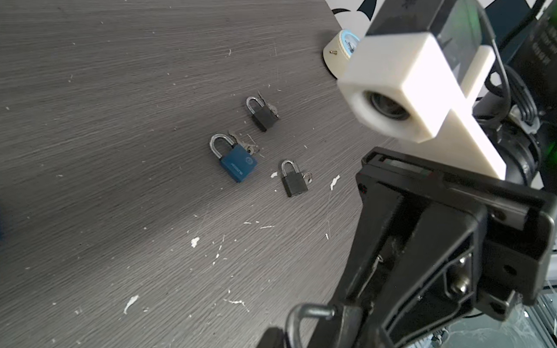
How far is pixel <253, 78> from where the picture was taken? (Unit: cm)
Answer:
46.6 cm
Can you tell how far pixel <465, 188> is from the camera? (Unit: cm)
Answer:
13.0 cm
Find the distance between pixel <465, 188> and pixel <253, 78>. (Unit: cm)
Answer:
38.7 cm
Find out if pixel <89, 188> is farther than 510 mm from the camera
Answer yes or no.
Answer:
No
